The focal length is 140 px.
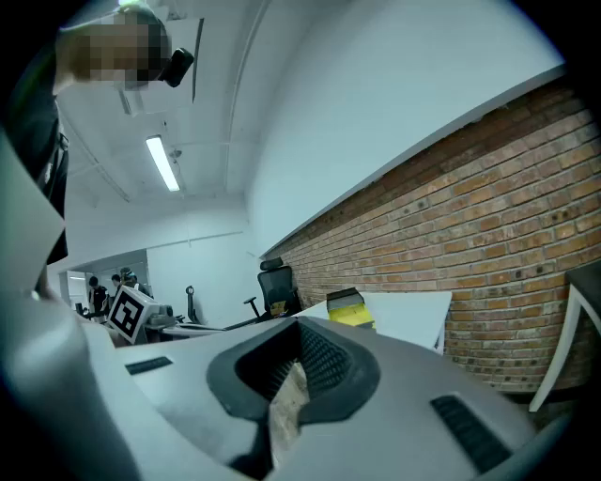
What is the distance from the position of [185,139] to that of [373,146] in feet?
7.74

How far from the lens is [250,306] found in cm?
280.8

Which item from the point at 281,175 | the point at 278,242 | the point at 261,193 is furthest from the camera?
the point at 261,193

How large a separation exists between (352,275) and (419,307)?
573mm

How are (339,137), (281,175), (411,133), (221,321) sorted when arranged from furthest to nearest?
(221,321)
(281,175)
(339,137)
(411,133)

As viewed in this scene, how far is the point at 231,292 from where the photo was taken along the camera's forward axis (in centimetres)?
272.0

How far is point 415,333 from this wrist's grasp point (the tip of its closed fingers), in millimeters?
530

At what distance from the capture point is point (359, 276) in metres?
0.99

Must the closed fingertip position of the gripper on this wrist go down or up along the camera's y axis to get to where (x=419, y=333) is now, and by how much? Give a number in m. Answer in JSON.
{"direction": "down", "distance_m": 0.248}

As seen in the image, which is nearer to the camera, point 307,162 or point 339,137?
point 339,137

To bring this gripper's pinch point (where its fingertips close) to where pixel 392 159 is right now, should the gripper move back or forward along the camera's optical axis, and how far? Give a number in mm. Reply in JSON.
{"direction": "forward", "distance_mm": 419}

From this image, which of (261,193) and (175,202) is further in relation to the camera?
(175,202)

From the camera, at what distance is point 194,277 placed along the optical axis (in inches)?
97.03

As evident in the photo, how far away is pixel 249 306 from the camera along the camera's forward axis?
2801 mm

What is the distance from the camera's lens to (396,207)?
2.232 feet

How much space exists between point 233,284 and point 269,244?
1.37 metres

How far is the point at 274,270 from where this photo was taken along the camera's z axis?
1.97 m

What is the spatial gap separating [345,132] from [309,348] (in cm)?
97.7

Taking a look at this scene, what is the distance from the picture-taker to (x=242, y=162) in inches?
90.37

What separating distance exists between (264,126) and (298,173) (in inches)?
47.25

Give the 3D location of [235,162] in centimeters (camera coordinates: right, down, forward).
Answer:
(-117.8, -145.3, 221.5)

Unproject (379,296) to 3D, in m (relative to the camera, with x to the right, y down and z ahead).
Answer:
(0.496, 0.337, 0.796)

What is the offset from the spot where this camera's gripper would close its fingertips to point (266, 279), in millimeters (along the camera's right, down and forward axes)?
(-486, 468, 1846)

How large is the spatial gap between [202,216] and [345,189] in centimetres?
317.2

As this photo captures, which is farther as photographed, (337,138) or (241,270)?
(241,270)

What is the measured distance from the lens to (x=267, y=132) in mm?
1582

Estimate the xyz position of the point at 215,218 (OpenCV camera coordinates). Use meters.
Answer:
(-1.926, -0.553, 2.898)
